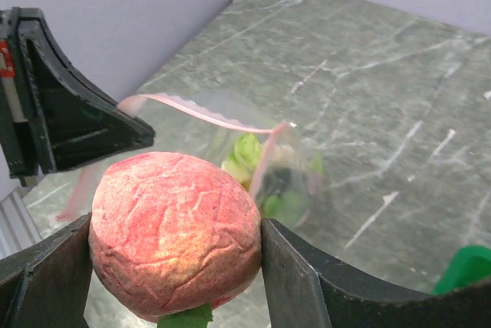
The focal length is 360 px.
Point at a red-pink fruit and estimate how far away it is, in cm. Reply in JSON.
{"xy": [174, 229], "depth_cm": 12.2}
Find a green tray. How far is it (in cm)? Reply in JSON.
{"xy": [477, 262], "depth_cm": 33.7}
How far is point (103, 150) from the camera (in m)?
0.271
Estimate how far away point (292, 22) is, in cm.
65.6
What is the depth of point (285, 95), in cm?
58.4
